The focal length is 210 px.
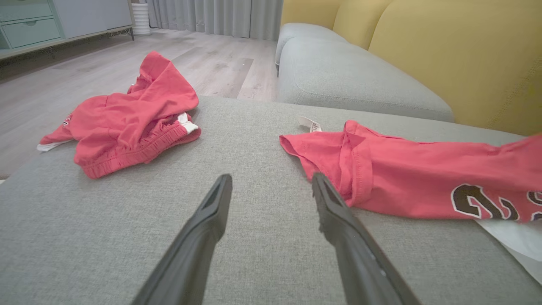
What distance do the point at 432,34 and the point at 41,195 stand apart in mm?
1298

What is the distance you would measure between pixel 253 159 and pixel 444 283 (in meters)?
0.224

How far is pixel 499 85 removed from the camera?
0.571 metres

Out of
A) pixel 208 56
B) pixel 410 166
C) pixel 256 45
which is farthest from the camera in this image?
pixel 256 45

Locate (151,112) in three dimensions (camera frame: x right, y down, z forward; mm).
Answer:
(-138, -58, 238)

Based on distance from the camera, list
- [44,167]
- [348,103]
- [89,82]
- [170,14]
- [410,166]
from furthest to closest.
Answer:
[170,14], [89,82], [348,103], [44,167], [410,166]

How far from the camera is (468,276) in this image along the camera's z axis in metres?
0.175

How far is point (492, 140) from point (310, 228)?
1.499 ft

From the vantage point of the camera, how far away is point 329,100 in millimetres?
634

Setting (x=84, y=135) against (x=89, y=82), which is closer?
(x=84, y=135)

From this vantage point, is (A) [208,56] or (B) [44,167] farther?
(A) [208,56]

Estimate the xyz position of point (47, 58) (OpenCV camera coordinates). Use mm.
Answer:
(-1956, -904, 1694)

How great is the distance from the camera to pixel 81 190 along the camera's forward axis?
21.0 centimetres

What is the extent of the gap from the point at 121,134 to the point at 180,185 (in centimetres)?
8.3

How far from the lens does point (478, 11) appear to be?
26.27 inches

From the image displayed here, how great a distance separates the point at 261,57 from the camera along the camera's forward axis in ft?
7.729

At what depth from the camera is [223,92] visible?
142.9 cm

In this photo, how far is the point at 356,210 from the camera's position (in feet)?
0.709

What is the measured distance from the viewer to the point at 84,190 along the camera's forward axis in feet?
0.690

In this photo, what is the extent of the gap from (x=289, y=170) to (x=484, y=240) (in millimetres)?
215

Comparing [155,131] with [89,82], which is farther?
[89,82]

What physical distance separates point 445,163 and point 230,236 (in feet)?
0.836

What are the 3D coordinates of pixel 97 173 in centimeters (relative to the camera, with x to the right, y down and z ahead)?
(-18.6, 1.2, 21.7)
